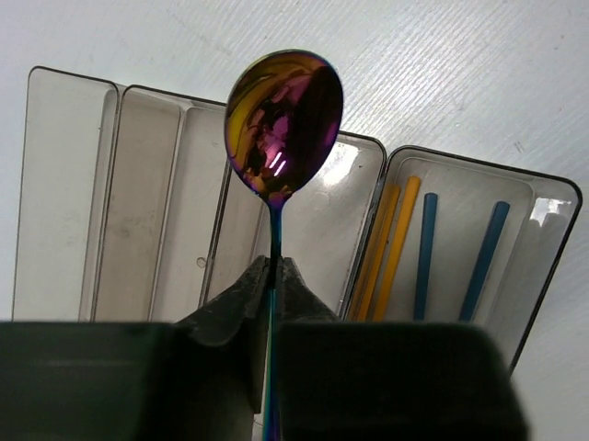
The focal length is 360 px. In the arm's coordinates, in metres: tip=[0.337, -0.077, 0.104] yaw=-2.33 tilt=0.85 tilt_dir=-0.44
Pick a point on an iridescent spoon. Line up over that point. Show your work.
Iridescent spoon: pixel (283, 124)
Spot straight below the gripper: (329, 236)
Offset right in the image ≈ 0.010 m, ignoring height (the point only appears left of the landing spot because of the viewpoint)
Offset up in the image ≈ 0.053 m
Image right, in the arm's axes = (cos(yaw), sin(yaw)) = (cos(-2.33), sin(-2.33)) = (-0.688, -0.725)
Image up, in the arm's axes = (-sin(yaw), cos(yaw)) = (0.725, -0.688)
Move = offset right × image right + offset up × image up = 0.010 × (-0.688, -0.725) + 0.053 × (0.725, -0.688) = (0.032, -0.044) m
Goal = tip + move = (0.337, -0.077) + (0.032, -0.044) = (0.369, -0.121) m
Length of the move = √(0.032² + (-0.044)²) = 0.054 m
Lined up to begin with (within 0.02 m)? 0.054 ≥ 0.02, so no
